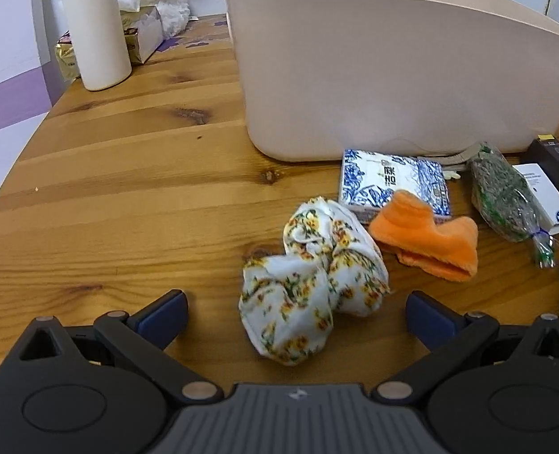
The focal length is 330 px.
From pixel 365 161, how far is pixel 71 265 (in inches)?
7.55

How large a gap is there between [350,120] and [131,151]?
17.4 cm

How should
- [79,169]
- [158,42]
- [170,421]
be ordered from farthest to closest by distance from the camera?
1. [158,42]
2. [79,169]
3. [170,421]

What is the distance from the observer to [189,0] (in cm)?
51.0

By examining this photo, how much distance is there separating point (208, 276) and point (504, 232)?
0.175m

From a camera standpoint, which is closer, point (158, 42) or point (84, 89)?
point (84, 89)

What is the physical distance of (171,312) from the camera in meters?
0.129

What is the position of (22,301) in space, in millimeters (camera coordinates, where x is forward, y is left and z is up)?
(158, 161, -48)

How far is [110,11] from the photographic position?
280 millimetres

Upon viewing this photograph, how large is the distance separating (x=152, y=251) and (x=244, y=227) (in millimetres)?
56

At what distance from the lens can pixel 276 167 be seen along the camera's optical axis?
0.226 m

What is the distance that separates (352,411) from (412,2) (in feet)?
0.558

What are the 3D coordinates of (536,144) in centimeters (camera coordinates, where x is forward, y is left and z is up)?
(20.1, -20.4, 6.5)

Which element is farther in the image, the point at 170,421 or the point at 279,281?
the point at 279,281

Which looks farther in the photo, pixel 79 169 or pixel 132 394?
pixel 79 169

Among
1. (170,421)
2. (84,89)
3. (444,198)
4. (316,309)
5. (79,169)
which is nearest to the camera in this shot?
(170,421)

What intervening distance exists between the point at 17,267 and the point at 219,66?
0.298 meters

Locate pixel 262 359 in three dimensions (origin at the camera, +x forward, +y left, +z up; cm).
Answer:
(14.1, 0.8, -6.0)

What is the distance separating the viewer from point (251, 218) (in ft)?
0.643

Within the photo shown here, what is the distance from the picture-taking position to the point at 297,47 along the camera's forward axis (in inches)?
5.95

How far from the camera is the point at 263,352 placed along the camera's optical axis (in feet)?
0.410

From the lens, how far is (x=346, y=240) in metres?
0.153

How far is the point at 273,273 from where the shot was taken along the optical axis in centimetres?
14.6
